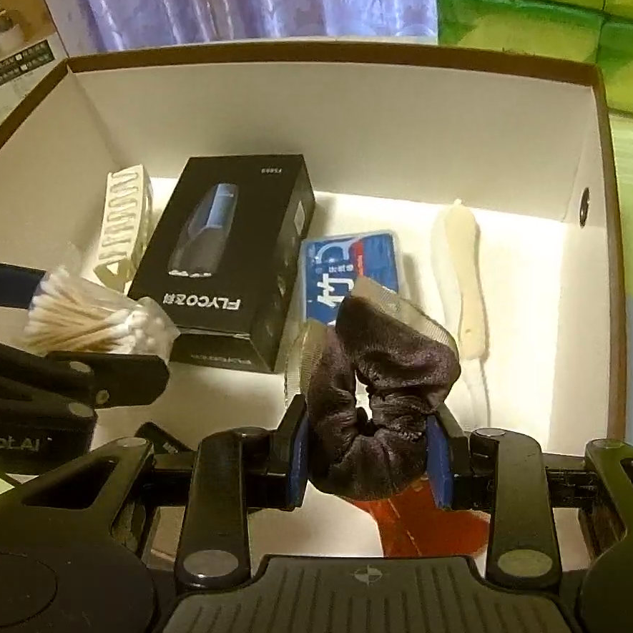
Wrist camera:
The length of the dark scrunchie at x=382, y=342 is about 0.050 m.
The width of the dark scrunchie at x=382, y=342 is 0.033 m.
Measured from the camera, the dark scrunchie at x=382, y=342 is 0.126 m away.
